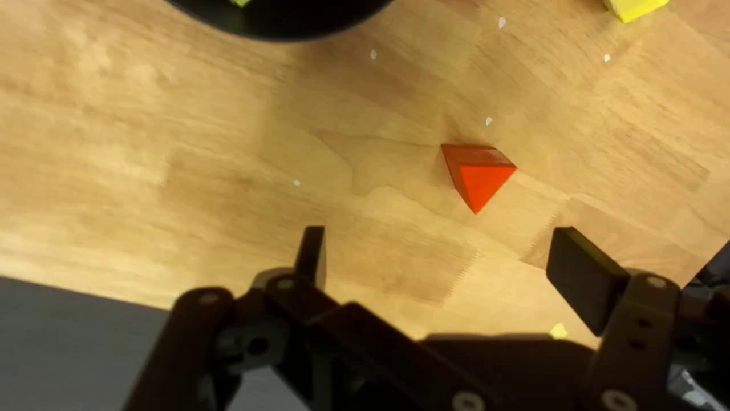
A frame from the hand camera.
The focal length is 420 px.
Comparing how far point <309, 47> and point <383, 185> are from the camera, the farther is point <383, 185>.
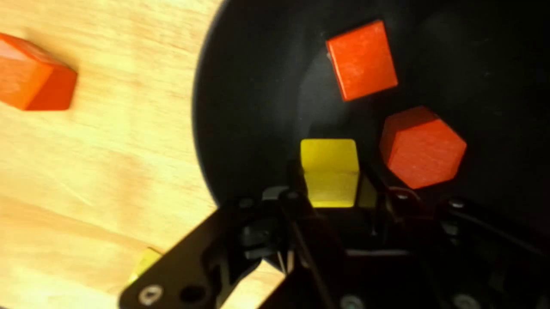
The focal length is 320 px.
Comparing how far point <214, 295> and point <261, 114> are from the camera, the farther is point <261, 114>.
